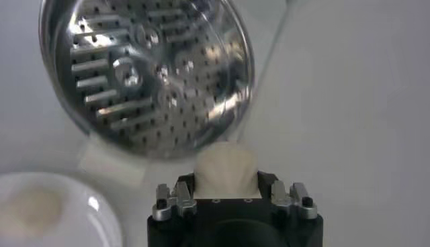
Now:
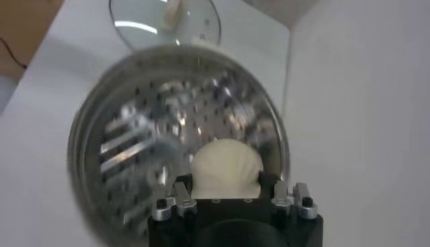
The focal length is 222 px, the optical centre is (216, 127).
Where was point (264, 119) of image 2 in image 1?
[238, 55]
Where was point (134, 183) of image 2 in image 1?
[102, 75]
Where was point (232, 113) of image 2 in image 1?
[211, 44]
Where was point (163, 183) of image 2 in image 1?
[131, 85]
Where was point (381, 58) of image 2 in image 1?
[357, 35]
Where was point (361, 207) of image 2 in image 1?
[304, 156]
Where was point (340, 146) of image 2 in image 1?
[301, 107]
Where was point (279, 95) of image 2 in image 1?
[262, 60]
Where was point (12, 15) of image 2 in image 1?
out of view
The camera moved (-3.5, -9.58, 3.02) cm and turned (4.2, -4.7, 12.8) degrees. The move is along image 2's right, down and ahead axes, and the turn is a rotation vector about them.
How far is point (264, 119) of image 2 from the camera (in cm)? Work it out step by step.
In image 1: (238, 55)
Lens distortion: small
Without the rotation = (238, 55) rotated by (-4.2, 4.7, -12.8) degrees = (241, 67)
Shift in y = 67 - 119 = -52 px
Pixels from centre = 67 - 127 = -60 px
Depth = (focal length * move down - pixels from centre * move ahead) / shift = (222 * (-9.58) - (-60) * 3.02) / (-52) = (-2126.76 - (-181.2)) / (-52) = -1945.56 / (-52) = 37.4 cm
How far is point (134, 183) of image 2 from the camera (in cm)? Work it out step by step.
In image 1: (102, 75)
Lens distortion: small
Without the rotation = (102, 75) rotated by (-4.2, 4.7, -12.8) degrees = (119, 117)
Shift in y = 117 - 183 = -66 px
Pixels from centre = 117 - 127 = -10 px
Depth = (focal length * move down - pixels from centre * move ahead) / shift = (222 * (-9.58) - (-10) * 3.02) / (-66) = (-2126.76 - (-30.2)) / (-66) = -2096.56 / (-66) = 31.8 cm
